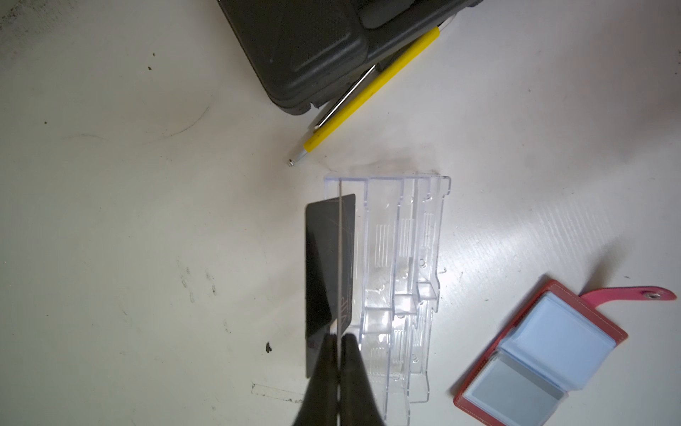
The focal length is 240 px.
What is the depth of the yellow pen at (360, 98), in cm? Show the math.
Physical size: about 16.0 cm
Edge pixels: (289, 163), (438, 28)
Apparent size = sqrt((438 - 289)^2 + (163 - 28)^2) = 201 px
Depth = focal length * physical size / apparent size = 240 * 16.0 / 201 = 19.1 cm
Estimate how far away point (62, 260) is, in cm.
23.2
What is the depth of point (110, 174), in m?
0.217
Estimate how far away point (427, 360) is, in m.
0.253
